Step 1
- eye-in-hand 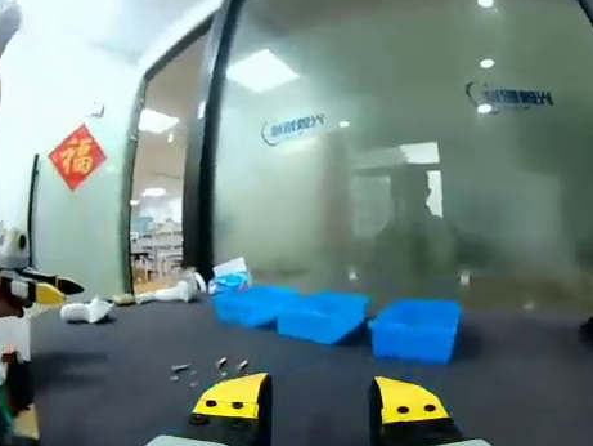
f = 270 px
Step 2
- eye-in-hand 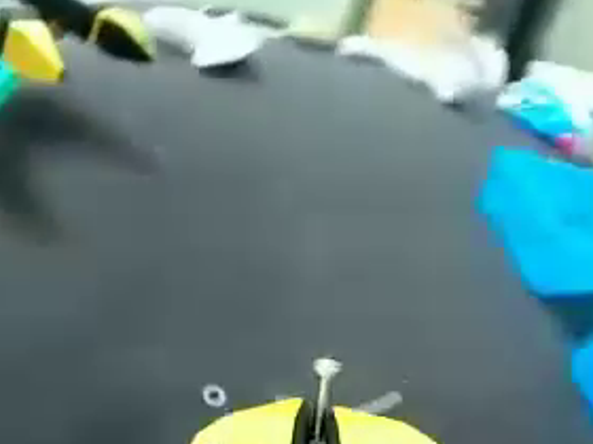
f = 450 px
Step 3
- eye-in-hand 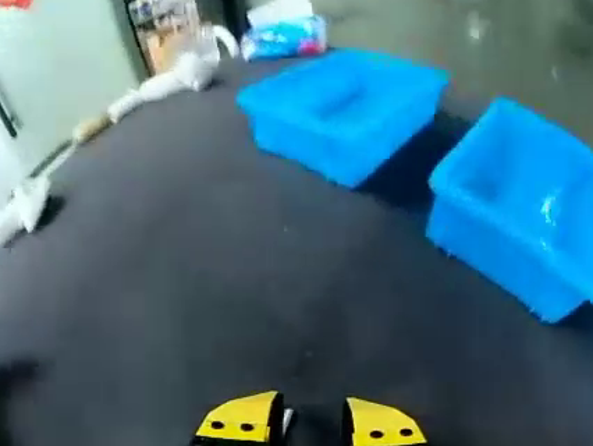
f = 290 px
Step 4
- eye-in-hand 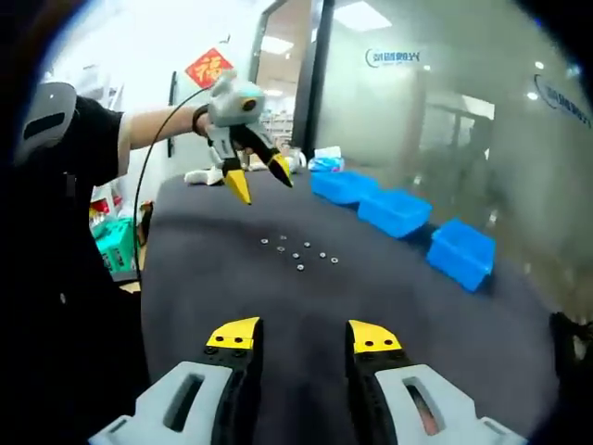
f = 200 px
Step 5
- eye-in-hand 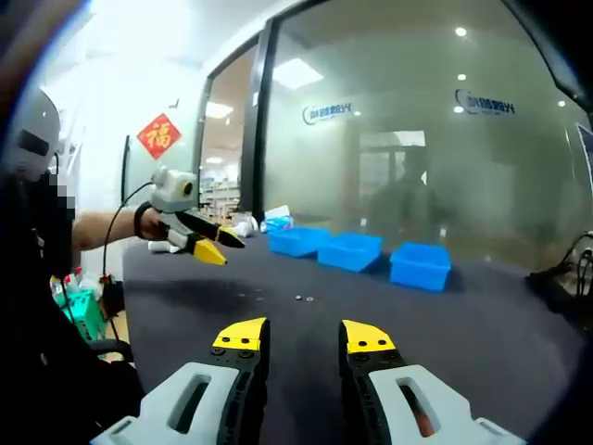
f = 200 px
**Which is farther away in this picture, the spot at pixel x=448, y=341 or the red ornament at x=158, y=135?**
the red ornament at x=158, y=135

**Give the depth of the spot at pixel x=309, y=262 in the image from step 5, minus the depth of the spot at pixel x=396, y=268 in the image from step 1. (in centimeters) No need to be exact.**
-16 cm

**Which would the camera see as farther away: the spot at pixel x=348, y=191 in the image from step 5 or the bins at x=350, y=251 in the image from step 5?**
the spot at pixel x=348, y=191 in the image from step 5

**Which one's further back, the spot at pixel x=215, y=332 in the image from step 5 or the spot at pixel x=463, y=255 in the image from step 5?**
the spot at pixel x=463, y=255 in the image from step 5

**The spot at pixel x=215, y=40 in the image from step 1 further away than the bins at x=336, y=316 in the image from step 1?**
yes

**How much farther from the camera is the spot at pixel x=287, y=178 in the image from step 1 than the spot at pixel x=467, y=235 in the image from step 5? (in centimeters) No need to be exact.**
38 cm

